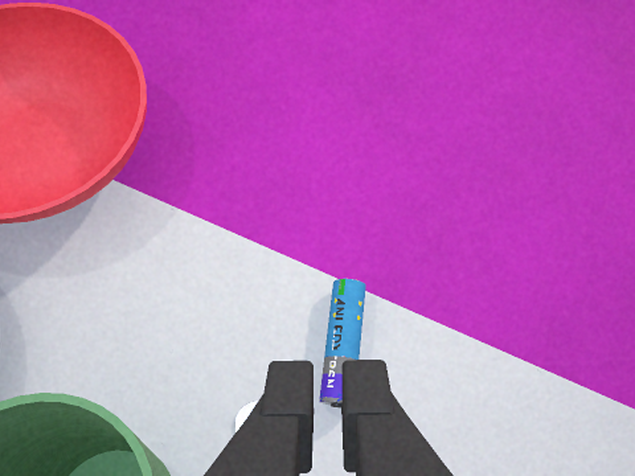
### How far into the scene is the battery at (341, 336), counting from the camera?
Roughly 30 cm.

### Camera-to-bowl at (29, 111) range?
Roughly 36 cm.

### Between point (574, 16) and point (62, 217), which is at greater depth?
Point (574, 16).

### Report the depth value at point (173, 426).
Roughly 30 cm.

